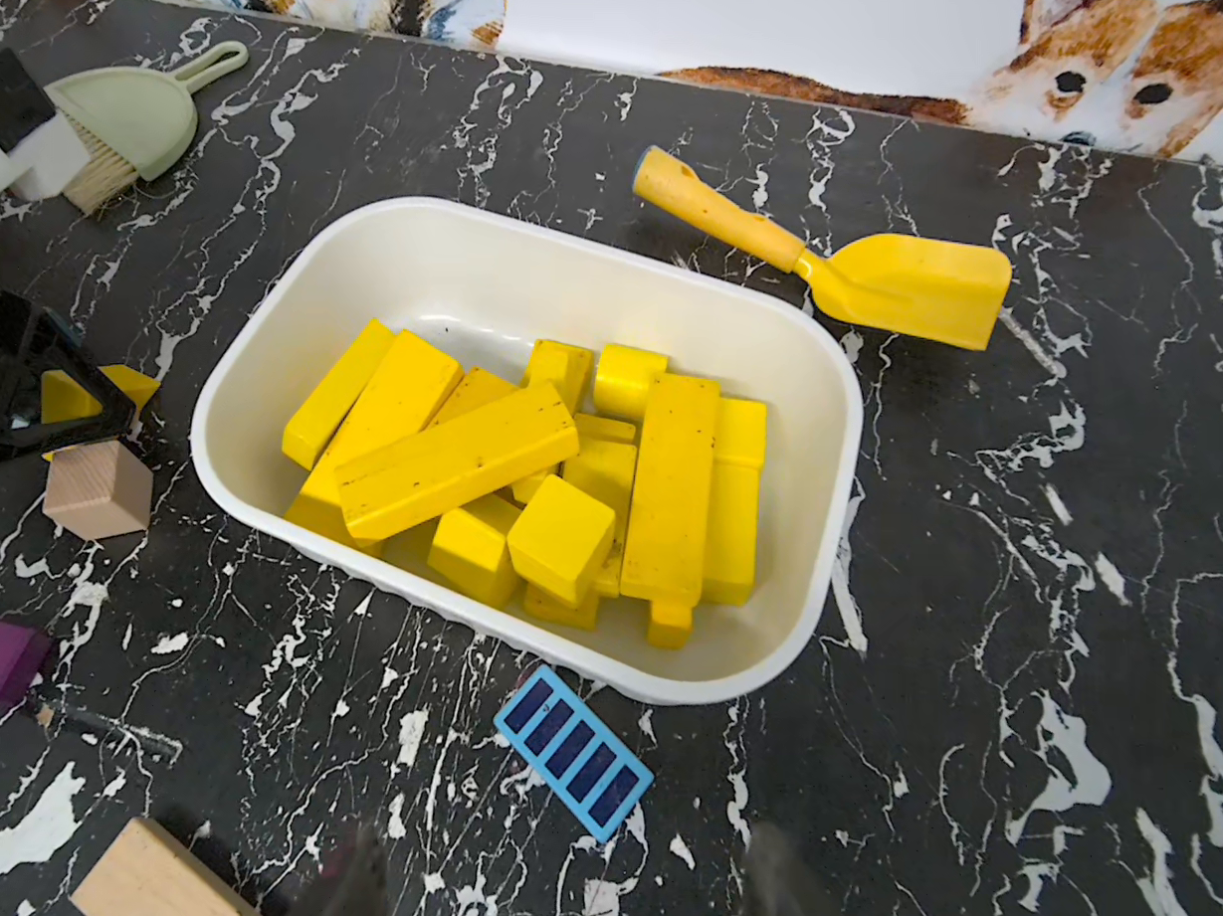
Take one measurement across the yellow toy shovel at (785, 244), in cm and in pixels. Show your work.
Physical size ≈ 18.1 cm
Opposite edges: (656, 205), (999, 308)
Size in the image = sqrt((999 - 656)^2 + (308 - 205)^2) = 358 px
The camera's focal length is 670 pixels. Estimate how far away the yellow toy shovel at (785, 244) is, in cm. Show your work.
Distance = focal length * physical size / size in the image = 670 * 18.1 / 358 = 33.9 cm
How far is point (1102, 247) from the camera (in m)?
0.375
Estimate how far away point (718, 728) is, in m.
0.267
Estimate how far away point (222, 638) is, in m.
0.286
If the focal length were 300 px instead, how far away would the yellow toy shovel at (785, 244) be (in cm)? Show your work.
Distance = focal length * physical size / size in the image = 300 * 18.1 / 358 = 15.2 cm
